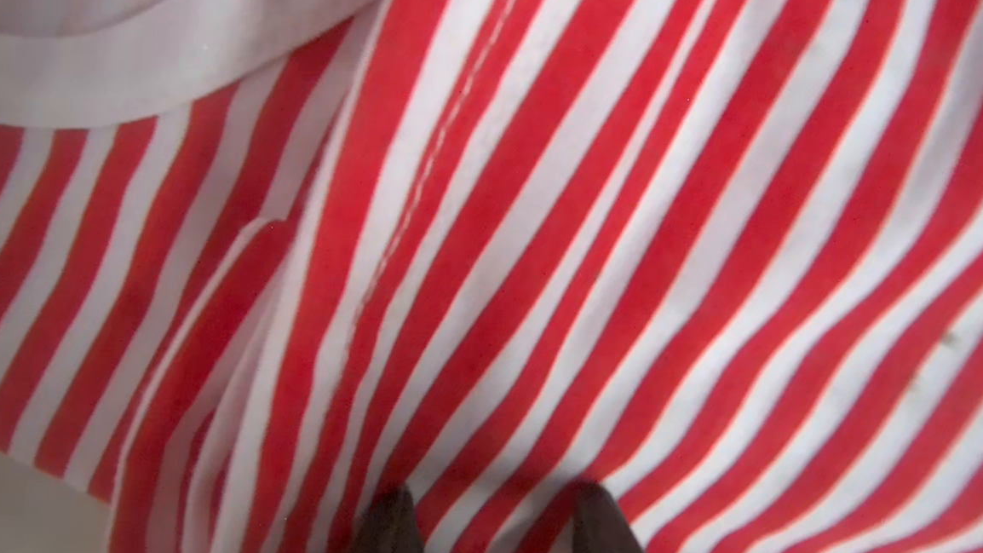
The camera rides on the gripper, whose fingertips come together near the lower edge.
Operator: Does the cloth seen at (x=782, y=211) lie closer than 3 cm to the tips of the claw?
Robot: No.
